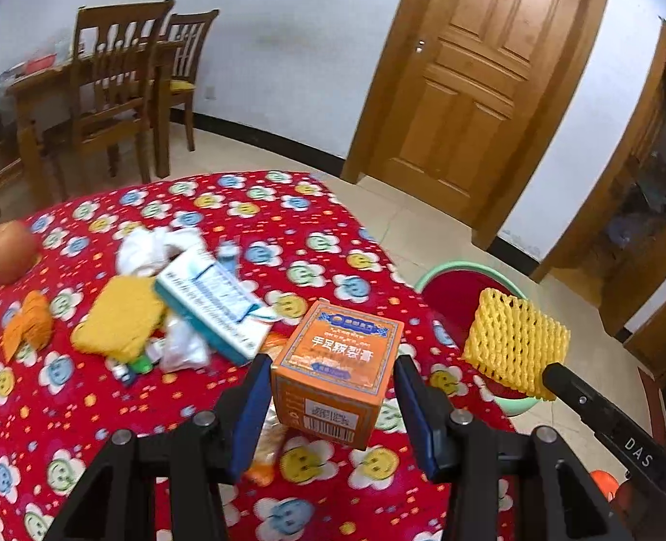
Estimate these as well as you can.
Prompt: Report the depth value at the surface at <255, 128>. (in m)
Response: 1.765 m

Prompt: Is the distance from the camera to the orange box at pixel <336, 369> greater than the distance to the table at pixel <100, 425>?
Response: no

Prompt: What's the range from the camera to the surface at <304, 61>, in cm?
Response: 139.0 cm

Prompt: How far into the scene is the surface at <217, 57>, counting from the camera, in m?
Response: 1.515 m

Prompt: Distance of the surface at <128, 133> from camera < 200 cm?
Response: yes

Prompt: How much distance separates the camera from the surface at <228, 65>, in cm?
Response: 153.2 cm

